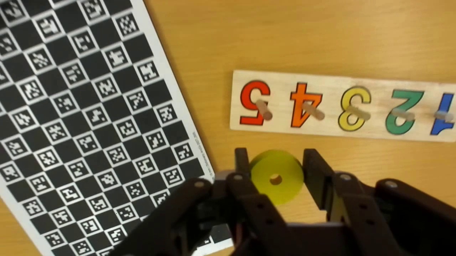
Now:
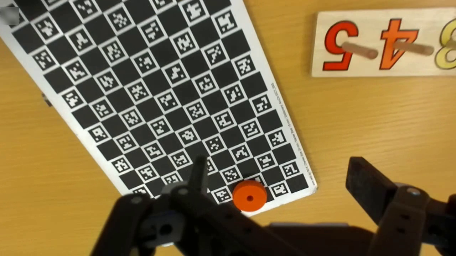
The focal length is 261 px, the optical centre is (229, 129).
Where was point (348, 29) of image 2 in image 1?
[261, 88]
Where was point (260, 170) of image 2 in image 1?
hidden
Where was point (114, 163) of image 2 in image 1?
[25, 205]
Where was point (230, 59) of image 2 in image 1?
[152, 107]
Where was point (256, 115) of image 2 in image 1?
[178, 162]
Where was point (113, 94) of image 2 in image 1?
[29, 132]
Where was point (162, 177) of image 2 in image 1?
[78, 222]
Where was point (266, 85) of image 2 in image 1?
[188, 133]
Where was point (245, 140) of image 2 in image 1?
[167, 187]
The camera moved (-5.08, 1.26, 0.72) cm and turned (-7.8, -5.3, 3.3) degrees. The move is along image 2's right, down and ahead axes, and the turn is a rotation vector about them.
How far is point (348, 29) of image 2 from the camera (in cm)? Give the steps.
In image 1: (261, 88)
Lens distortion: small
Corrected for the turn = (261, 88) rotated by (7.8, 5.3, -3.3) degrees = (284, 47)
Parallax in x = 284 − 348 = -64 px
Pixels from centre = 284 − 229 = 55 px
Depth = (focal length × move right − pixels from centre × move ahead) / parallax = (261 × (-5.08) − 55 × 0.72) / (-64) = (-1325.88 − 39.6) / (-64) = -1365.48 / (-64) = 21.3 cm
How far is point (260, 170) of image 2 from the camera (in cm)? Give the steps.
In image 1: hidden, so can't triangulate
Depth ≈ 27.7 cm
